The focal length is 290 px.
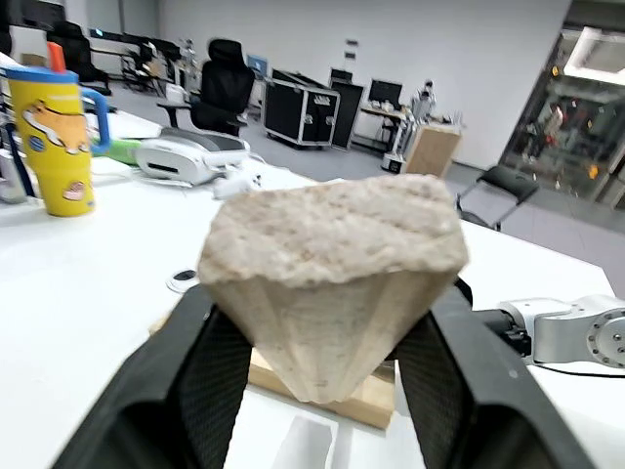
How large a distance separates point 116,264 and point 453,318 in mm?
438

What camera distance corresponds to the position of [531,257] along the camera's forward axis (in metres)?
0.633

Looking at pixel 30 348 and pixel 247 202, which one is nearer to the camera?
pixel 247 202

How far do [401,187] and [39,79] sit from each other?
0.533 meters

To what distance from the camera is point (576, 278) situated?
22.73 inches

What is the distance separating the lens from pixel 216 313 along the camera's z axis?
0.065 m

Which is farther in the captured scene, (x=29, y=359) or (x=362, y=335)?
(x=29, y=359)

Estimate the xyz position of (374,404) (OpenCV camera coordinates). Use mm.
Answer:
(47, 126, 251)

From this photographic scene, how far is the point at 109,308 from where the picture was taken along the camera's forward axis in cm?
32.3

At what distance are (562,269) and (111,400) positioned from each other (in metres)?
0.772

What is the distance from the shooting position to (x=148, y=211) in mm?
529

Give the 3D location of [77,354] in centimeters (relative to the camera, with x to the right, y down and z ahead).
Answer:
(-22.1, 9.0, 27.0)

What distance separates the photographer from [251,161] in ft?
2.976

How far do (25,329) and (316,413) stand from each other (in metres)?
0.289

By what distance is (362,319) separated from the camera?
6.3cm

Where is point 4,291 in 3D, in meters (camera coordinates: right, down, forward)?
(-0.342, 0.039, 0.317)

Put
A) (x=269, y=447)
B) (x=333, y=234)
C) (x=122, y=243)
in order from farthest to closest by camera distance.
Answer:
(x=122, y=243), (x=269, y=447), (x=333, y=234)

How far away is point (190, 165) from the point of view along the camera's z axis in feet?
2.020

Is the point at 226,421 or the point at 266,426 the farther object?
the point at 266,426

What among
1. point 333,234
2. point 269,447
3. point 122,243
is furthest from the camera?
point 122,243

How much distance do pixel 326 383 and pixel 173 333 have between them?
2.24 inches

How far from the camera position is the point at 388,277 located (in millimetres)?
52

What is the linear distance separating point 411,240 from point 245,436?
244mm
